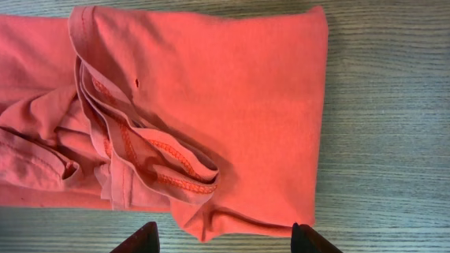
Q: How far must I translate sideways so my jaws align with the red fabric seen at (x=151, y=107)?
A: 5.5 cm to the left
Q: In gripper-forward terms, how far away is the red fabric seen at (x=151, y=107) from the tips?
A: about 9.9 cm
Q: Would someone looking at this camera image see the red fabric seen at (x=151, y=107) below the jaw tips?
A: no
